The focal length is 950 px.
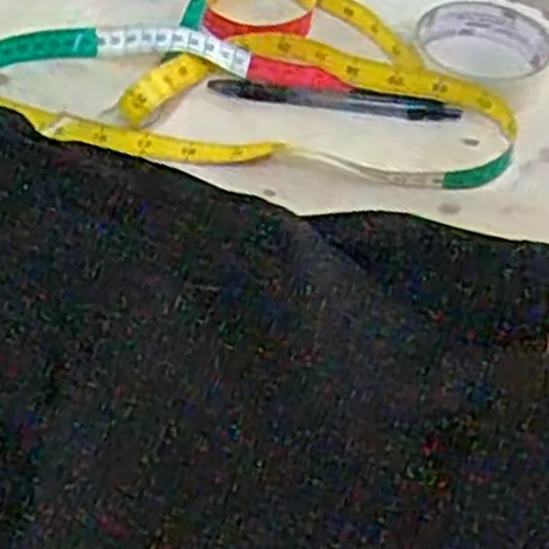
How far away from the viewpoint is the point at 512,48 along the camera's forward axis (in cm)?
59.7

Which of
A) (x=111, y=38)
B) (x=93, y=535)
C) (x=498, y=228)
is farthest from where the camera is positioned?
(x=111, y=38)

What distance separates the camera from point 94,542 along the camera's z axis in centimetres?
37.1

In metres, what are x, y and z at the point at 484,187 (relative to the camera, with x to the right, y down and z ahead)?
(0.111, -0.046, 0.507)

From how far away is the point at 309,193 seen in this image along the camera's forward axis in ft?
1.681

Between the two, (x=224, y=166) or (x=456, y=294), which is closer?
(x=456, y=294)

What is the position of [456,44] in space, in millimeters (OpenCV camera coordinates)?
(116, -147, 606)

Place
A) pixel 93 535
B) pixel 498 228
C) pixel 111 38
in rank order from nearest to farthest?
pixel 93 535 → pixel 498 228 → pixel 111 38

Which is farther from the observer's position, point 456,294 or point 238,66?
point 238,66

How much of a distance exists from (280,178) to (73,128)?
11.9 centimetres

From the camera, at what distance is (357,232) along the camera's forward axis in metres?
0.398

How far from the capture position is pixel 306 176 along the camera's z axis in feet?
1.685

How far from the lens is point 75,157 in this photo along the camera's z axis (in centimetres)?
39.0

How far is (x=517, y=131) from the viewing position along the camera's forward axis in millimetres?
524

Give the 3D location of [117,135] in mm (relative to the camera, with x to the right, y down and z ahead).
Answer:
(-88, -78, 523)

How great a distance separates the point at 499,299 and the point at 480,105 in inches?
7.41

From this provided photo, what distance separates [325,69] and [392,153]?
6.3cm

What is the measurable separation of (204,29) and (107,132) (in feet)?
0.330

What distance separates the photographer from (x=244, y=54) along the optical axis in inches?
21.98

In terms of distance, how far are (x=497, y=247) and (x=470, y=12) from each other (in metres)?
0.240

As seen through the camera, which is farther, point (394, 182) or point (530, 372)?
point (394, 182)

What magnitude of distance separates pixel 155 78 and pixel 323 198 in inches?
4.48

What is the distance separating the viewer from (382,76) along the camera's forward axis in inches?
21.47
